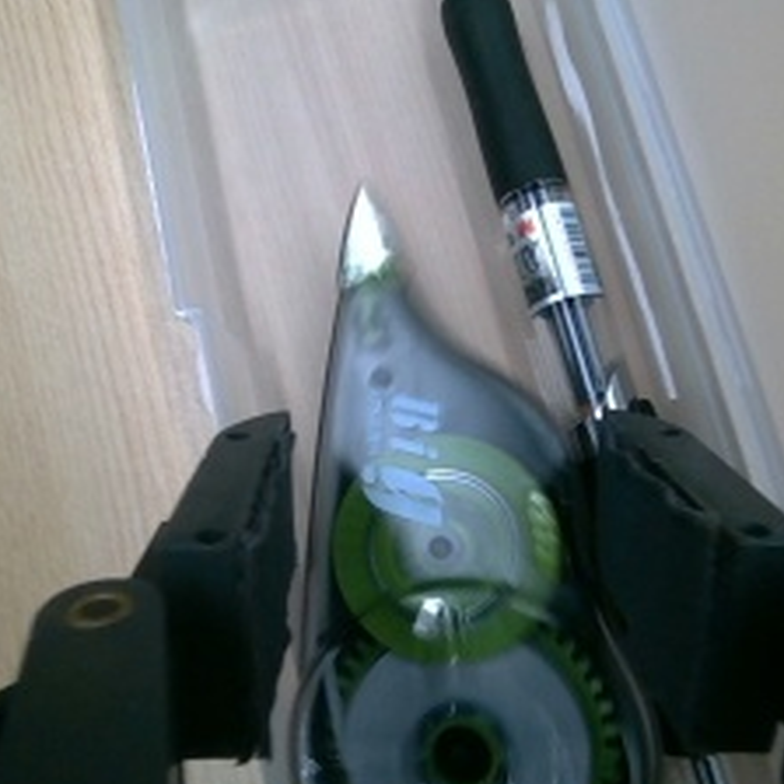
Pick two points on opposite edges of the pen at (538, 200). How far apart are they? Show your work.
True size: about 1.1 cm
Edges: (502, 213), (569, 191)
Apparent size = sqrt((569 - 502)^2 + (213 - 191)^2) = 71 px
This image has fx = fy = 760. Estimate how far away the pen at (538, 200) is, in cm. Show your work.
Distance = focal length * true size / apparent size = 760 * 1.1 / 71 = 11.8 cm
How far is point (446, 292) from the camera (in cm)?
12.5
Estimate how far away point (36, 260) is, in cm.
13.5
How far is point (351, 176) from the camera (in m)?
0.131
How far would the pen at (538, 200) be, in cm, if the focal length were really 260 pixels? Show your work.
Distance = focal length * true size / apparent size = 260 * 1.1 / 71 = 4.0 cm
